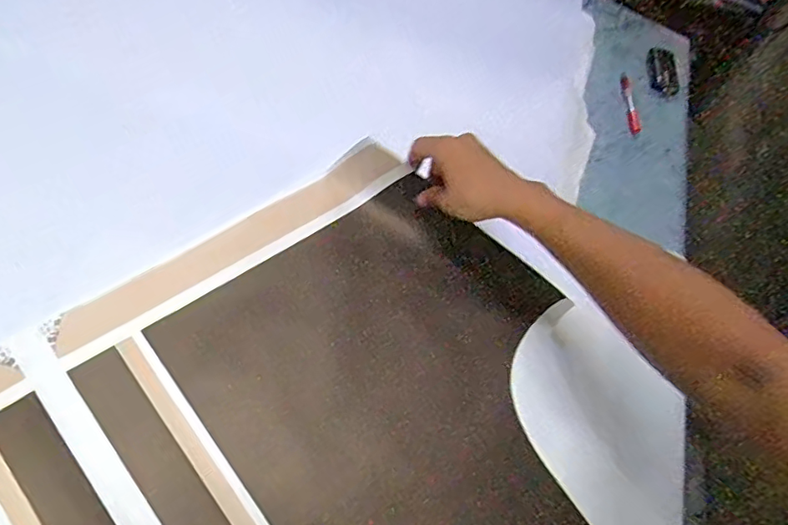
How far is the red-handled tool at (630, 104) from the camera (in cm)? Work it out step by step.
Opposite edges: (622, 74), (636, 135)
True size parallel to the image plane ~ 9.7 cm
Size in pixels = sqrt((636 - 622)**2 + (135 - 74)**2) = 63 px
Focal length ~ 570 px
Depth = focal length * true size / size in pixels = 570 * 9.7 / 63 = 87.8 cm
